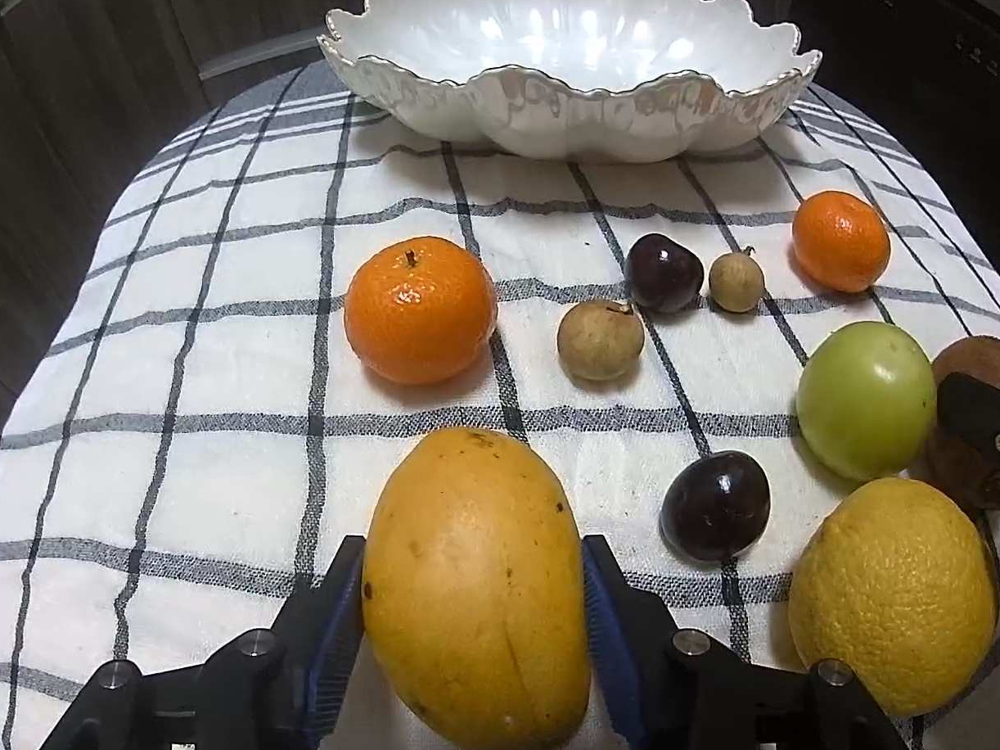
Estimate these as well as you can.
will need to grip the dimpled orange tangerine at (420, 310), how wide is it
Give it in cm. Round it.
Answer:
5 centimeters, roughly.
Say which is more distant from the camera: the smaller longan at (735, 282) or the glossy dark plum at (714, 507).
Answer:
That would be the smaller longan.
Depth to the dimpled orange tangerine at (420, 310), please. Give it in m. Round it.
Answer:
0.14 meters, roughly.
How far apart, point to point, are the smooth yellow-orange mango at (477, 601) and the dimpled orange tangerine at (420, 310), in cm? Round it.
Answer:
Estimated: 8 centimeters.
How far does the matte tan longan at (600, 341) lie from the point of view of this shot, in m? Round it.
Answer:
The depth is 0.14 meters.
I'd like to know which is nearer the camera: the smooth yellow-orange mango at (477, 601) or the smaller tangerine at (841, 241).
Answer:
The smooth yellow-orange mango is closer to the camera.
